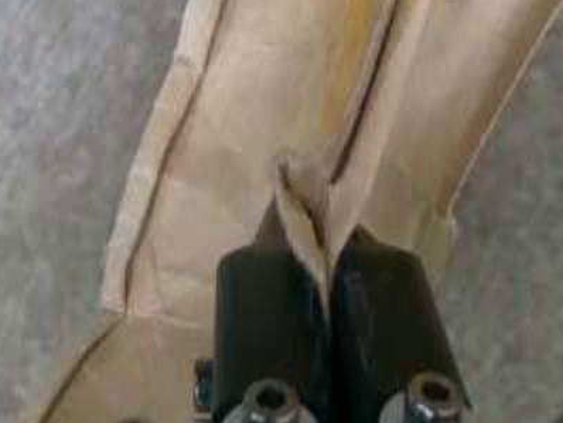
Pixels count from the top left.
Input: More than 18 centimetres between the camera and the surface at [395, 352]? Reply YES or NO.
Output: NO.
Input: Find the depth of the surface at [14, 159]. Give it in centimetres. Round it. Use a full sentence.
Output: The camera is separated from the surface at [14, 159] by 18 centimetres.
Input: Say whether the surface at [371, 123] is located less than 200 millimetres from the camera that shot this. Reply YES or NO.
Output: YES.
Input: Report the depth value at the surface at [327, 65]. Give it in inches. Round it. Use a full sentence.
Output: The range from the camera to the surface at [327, 65] is 6 inches.
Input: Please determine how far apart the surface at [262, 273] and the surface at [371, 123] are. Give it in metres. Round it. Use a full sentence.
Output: The actual distance between the surface at [262, 273] and the surface at [371, 123] is close to 0.03 metres.
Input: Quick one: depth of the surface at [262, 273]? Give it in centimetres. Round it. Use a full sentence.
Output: Measured from the camera, the surface at [262, 273] is 12 centimetres away.
